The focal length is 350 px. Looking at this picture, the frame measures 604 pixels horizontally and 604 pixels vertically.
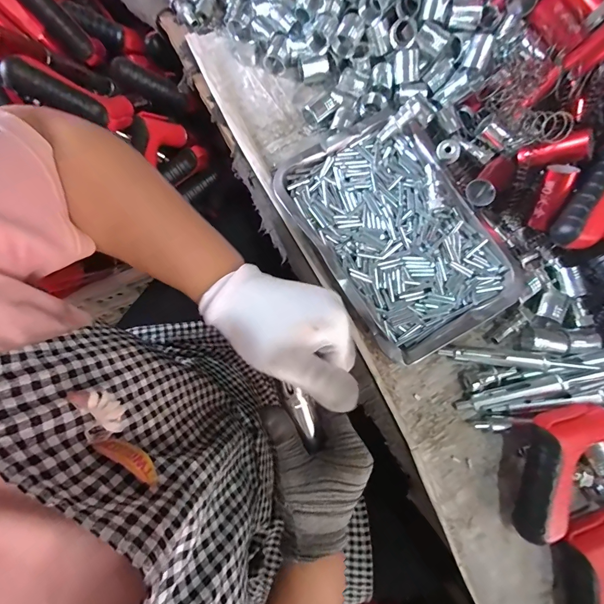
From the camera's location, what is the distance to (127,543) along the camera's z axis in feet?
0.508

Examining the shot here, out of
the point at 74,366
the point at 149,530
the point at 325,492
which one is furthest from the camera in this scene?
the point at 325,492

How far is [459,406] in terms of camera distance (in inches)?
14.43

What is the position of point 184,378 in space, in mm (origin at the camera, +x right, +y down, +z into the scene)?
(-100, 65, 299)

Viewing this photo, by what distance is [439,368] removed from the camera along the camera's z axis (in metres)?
0.377

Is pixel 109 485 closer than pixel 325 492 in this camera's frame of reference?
Yes

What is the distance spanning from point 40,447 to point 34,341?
6.1cm

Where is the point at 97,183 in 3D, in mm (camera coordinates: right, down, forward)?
(-155, -90, 269)

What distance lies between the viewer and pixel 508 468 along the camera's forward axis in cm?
36.5

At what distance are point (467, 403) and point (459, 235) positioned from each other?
178 mm

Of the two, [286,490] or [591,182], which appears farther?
[591,182]

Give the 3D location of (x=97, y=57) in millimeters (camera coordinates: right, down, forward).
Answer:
(-301, -359, 519)

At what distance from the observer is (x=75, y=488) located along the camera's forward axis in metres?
0.174

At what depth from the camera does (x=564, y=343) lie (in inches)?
14.20

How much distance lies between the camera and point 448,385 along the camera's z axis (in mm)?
374

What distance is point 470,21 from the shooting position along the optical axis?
39.6cm

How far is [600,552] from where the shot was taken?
1.033 feet

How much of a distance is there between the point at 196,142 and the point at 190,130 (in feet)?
0.058

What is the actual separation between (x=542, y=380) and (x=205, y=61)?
20.90 inches

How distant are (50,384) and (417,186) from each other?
0.380 m

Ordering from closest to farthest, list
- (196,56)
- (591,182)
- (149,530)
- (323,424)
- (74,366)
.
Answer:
(149,530), (74,366), (323,424), (591,182), (196,56)

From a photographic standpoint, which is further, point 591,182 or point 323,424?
point 591,182

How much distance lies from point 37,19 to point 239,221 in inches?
15.29
